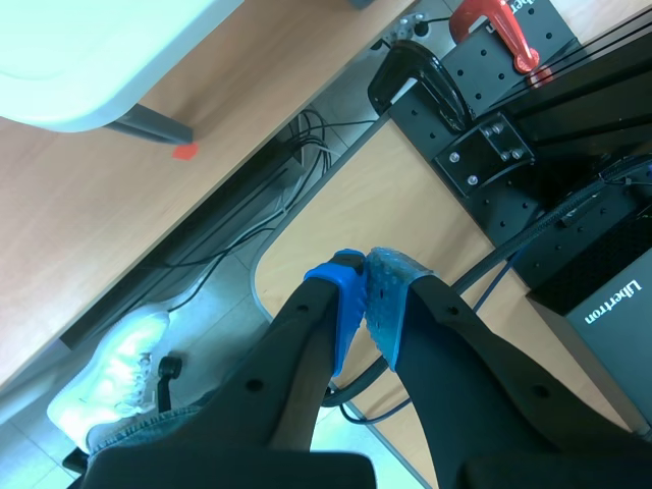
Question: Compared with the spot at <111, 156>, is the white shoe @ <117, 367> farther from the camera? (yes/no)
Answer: yes

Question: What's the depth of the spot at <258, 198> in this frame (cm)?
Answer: 70.7

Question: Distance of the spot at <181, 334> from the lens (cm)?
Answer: 119.4

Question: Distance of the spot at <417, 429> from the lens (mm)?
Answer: 464

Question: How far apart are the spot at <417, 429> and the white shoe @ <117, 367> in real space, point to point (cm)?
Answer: 49.6

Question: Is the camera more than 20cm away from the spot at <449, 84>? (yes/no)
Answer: yes

